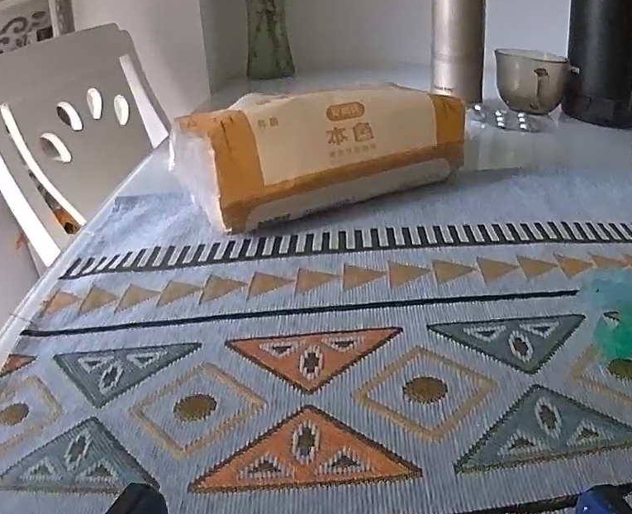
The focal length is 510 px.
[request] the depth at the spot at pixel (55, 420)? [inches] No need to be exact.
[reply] about 8 in
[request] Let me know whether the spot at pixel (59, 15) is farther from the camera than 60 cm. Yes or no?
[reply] yes
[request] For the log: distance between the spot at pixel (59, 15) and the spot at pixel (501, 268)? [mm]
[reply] about 852 mm
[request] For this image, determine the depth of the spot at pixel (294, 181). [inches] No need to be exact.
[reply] about 13 in
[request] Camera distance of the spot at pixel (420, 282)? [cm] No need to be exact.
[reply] about 28 cm
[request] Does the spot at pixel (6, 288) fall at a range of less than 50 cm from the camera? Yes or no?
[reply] no
